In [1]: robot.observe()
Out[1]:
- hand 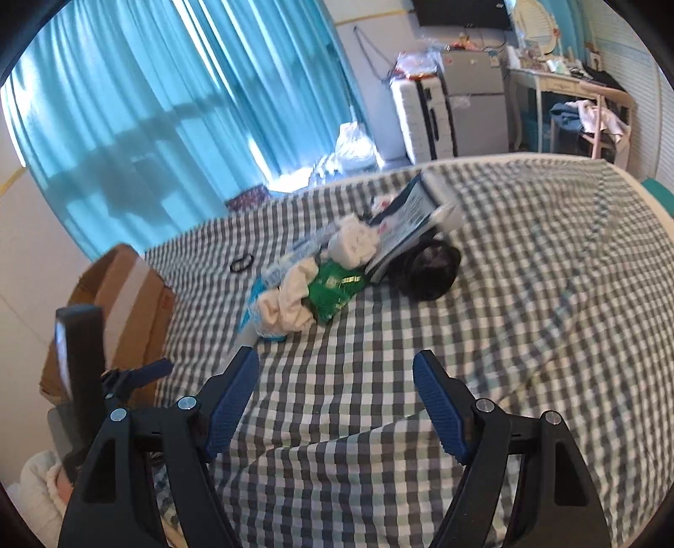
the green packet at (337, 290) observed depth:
0.276 m
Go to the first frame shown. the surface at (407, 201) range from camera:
0.247 m
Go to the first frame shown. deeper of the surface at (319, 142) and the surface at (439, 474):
the surface at (319, 142)
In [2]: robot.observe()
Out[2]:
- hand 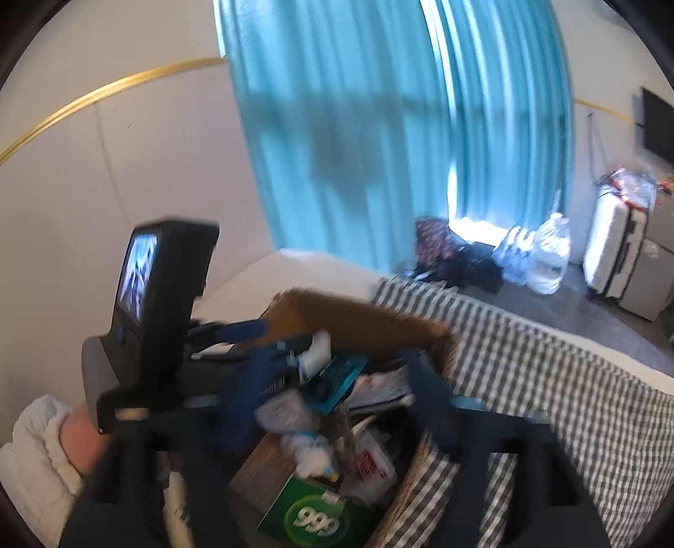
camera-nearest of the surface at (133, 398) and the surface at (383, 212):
the surface at (133, 398)
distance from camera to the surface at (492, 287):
1.248 m
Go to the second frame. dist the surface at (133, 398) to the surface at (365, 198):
0.949 m
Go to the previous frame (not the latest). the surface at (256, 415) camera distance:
0.222 m
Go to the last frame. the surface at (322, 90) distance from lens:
0.652 m
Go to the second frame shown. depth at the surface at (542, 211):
1.374 m
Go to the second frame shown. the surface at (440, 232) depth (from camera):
1.507 m
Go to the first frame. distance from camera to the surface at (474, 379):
0.181 m
